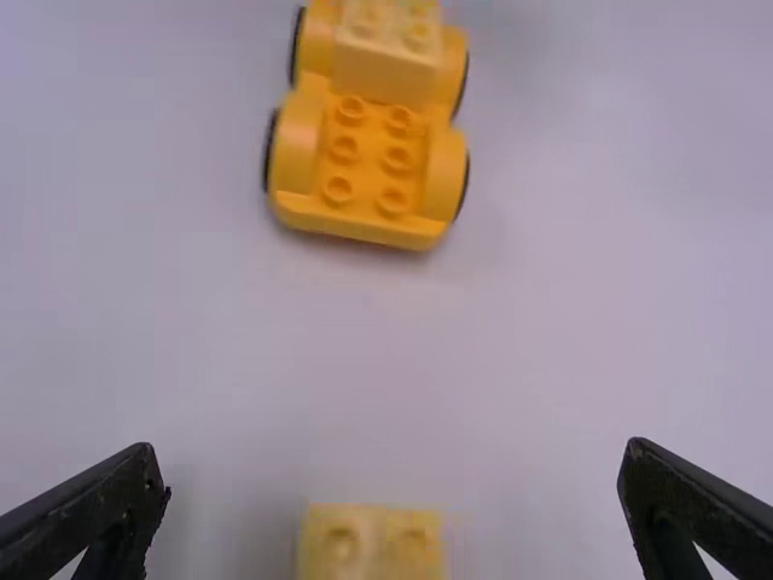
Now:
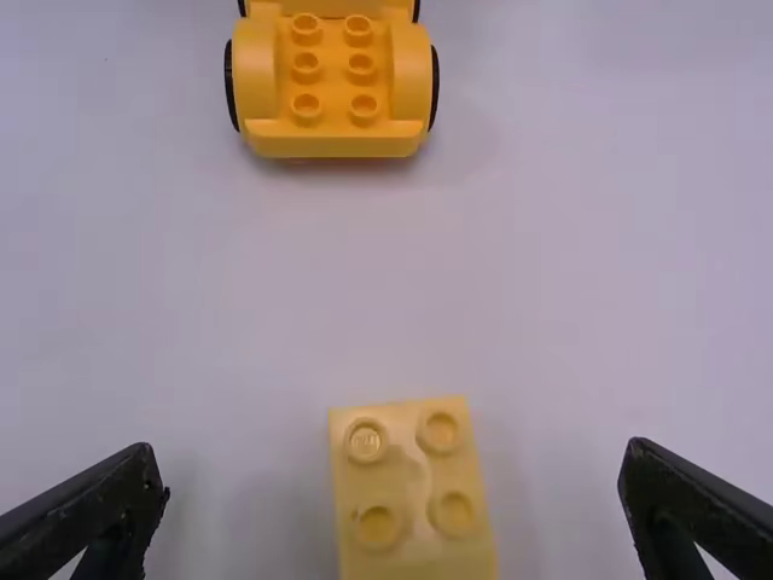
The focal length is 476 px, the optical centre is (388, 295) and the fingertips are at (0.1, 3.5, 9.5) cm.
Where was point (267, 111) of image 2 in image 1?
[300, 187]
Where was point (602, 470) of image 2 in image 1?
out of view
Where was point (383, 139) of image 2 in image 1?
[405, 233]
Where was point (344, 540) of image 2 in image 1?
out of view
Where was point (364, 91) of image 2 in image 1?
[395, 184]
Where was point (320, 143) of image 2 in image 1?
[345, 225]
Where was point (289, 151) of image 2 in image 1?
[314, 227]
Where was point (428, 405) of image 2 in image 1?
[403, 523]
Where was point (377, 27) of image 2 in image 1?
[418, 122]
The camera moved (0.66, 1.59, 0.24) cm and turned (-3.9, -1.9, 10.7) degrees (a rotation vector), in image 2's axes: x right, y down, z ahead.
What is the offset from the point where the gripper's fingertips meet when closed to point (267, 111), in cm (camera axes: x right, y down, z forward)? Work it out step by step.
In image 1: (300, 187)
Lens distortion: small
Corrected for the turn = (300, 187) rotated by (3.9, 1.9, -10.7) degrees = (293, 170)
Disparity in y = 170 − 111 = 59 px
Pixels from centre = 170 − 295 = -125 px
Depth = (focal length × move down − pixels from centre × move ahead) / disparity = (476 × 1.59 − (-125) × 0.24) / 59 = (756.84 − (-30)) / 59 = 786.84 / 59 = 13.3 cm
Right of the camera = (x − centre x) × depth / focal length = (267 − 388) × 13.3 / 476 = -3.4 cm
Down from the camera = (y − centre y) × depth / focal length = (111 − 295) × 13.3 / 476 = -5.1 cm
From the fingertips = (right, down, depth) − fingertips = (-3.4, -5.1, 13.3) − (0.1, 3.5, 9.5) = (-3.5, -8.6, 3.8) cm
Would the fingertips close on that exact spot? no
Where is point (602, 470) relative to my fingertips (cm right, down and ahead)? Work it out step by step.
In image 1: out of view, so can't triangulate
Depth by eye ≈ 12.4 cm
Right of the camera = (x − centre x) × depth / focal length = (602 − 388) × 12.4 / 476 = 5.6 cm
Down from the camera = (y − centre y) × depth / focal length = (470 − 295) × 12.4 / 476 = 4.6 cm
From the fingertips = (right, down, depth) − fingertips = (5.6, 4.6, 12.4) − (0.1, 3.5, 9.5) = (5.5, 1.1, 2.9) cm
Would the fingertips close on that exact spot? no
